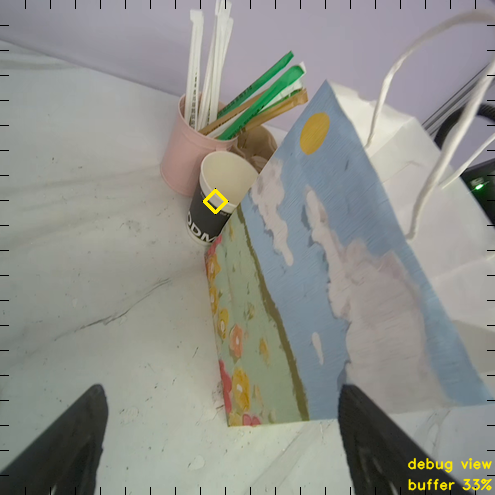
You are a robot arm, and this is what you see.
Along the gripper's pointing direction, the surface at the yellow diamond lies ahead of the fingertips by 261 mm.
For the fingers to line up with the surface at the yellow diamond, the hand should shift 9 mm to the left.
